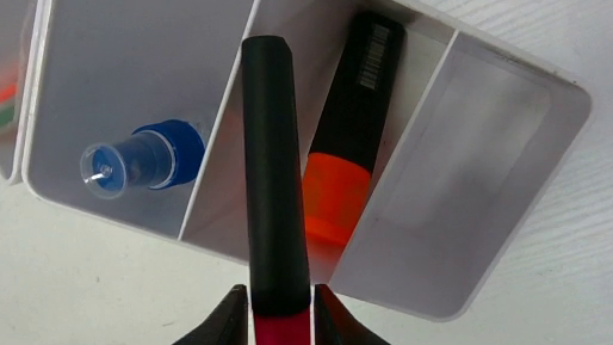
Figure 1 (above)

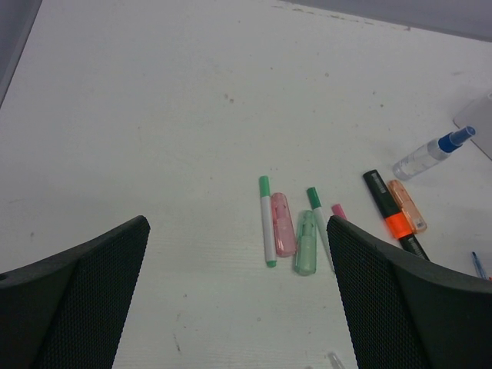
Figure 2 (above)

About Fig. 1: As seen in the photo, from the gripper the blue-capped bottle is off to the left.
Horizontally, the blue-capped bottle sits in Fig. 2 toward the right.
